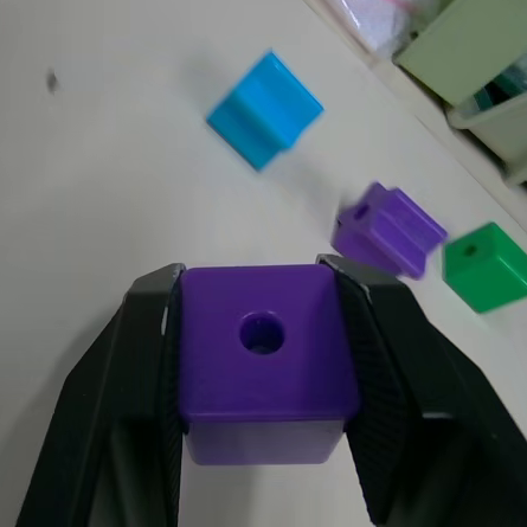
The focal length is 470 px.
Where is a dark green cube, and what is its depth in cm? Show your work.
Pixel: (486, 267)
Edge pixels: (469, 233), (504, 303)
Apparent span = √((504 - 469)² + (303 - 233)²) = 78 px
Physical span ≈ 3.8 cm
Depth = focal length · physical span / apparent span = 470 · 3.8 / 78 = 22.9 cm
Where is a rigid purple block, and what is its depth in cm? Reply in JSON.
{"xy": [268, 379], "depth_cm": 7.5}
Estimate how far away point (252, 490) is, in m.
0.09
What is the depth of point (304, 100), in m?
0.17
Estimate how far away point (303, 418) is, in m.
0.07
